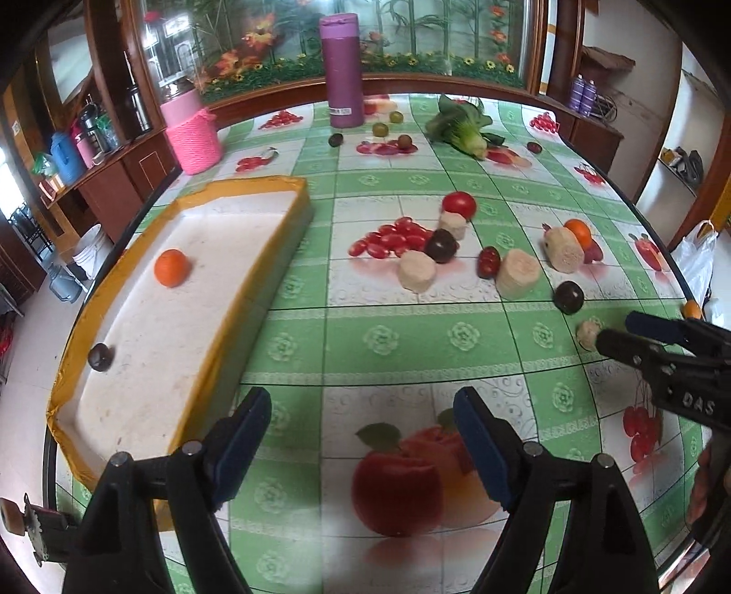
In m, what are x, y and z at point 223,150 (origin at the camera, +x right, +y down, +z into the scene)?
(-0.258, -0.308, 0.414)

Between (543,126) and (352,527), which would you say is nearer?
(352,527)

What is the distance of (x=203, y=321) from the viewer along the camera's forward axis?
0.203 meters

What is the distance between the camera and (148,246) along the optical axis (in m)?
0.243

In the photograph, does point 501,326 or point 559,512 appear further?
point 501,326

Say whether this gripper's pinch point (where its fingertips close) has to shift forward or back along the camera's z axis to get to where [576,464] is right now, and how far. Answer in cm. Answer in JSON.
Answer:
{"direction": "back", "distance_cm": 7.1}

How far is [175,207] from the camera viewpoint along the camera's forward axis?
268mm

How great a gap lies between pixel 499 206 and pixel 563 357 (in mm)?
180

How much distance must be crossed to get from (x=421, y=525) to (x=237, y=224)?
307mm

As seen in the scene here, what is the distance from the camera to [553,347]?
17.5cm

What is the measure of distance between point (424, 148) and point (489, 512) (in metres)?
0.426

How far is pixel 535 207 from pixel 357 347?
10.65 inches

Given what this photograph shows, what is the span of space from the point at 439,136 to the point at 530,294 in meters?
0.291

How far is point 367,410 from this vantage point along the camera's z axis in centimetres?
16.2

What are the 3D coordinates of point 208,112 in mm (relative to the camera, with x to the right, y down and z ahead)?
(-238, -316, 304)

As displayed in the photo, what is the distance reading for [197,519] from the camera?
0.044m

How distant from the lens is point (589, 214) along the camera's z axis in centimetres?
26.8

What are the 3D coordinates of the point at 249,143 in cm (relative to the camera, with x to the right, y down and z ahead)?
(-20.5, -31.5, 41.5)

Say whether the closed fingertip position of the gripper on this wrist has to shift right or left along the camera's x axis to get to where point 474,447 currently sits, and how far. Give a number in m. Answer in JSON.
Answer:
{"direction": "right", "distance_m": 0.041}

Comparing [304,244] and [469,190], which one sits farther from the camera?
[469,190]

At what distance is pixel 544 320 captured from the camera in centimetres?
18.8

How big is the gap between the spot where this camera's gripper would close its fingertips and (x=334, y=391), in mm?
44

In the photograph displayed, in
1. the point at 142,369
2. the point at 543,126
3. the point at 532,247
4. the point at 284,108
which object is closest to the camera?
the point at 142,369

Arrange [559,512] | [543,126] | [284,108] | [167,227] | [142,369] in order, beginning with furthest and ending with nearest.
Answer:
[284,108], [543,126], [167,227], [142,369], [559,512]

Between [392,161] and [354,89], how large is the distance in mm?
183

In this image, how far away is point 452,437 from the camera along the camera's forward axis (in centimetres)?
14.8

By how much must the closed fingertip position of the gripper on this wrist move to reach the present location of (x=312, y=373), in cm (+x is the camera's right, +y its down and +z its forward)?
(-3.1, 0.3, 4.6)
